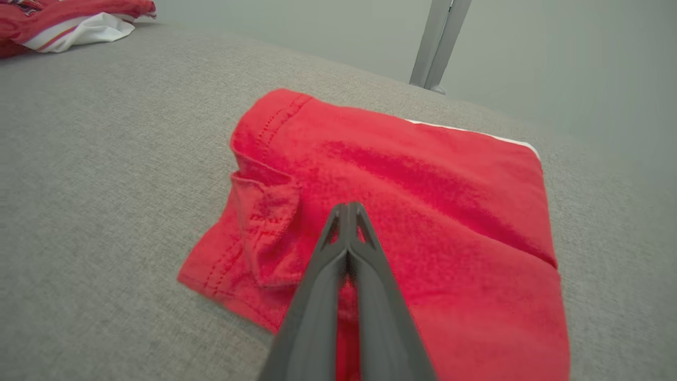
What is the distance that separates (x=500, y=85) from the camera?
55.6 cm

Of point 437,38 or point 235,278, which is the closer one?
point 235,278

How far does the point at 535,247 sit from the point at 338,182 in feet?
0.346

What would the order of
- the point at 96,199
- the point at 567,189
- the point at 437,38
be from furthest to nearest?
the point at 437,38
the point at 567,189
the point at 96,199

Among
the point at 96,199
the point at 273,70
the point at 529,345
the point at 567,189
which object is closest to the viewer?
the point at 529,345

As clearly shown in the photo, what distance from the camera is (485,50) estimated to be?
0.528 meters

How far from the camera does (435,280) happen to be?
4.30 inches

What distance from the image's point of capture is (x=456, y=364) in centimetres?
8.7

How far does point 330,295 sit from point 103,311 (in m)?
0.128

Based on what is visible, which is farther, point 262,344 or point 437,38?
point 437,38

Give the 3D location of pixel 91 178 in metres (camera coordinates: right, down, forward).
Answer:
(-0.164, -0.008, 0.169)

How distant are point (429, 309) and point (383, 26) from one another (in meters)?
0.625

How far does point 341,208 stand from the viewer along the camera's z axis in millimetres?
95

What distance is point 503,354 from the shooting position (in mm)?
93

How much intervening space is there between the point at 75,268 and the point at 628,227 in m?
0.366

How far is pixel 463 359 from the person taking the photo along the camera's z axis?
8.8 cm

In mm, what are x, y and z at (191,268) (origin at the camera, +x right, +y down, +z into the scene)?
(-61, 33, 107)

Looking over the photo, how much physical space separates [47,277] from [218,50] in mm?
295

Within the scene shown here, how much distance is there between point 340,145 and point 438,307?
3.19 inches

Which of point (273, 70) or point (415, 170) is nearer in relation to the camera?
point (415, 170)

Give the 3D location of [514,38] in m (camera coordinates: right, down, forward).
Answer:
(0.344, -0.294, 0.494)

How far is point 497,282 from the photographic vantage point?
4.45 inches

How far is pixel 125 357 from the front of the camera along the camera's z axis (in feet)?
0.363
